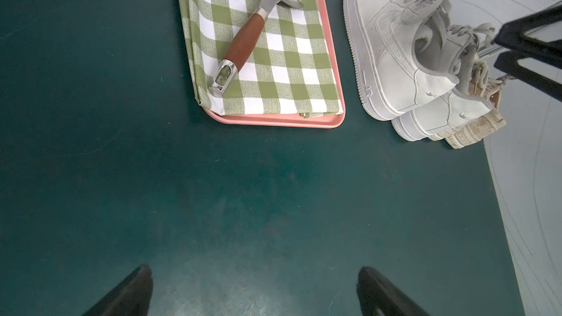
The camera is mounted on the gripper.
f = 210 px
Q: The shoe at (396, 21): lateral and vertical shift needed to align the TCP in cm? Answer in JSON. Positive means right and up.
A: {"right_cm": 20.7, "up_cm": 12.0}
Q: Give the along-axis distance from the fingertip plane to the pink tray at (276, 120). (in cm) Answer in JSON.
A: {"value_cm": 19.7}
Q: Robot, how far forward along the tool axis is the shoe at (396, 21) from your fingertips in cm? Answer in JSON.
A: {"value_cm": 30.4}
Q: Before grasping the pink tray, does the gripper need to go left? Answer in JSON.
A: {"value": false}
